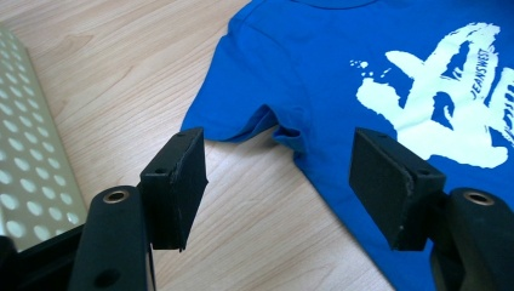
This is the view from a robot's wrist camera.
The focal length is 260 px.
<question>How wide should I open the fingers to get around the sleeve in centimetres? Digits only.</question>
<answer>9.5</answer>
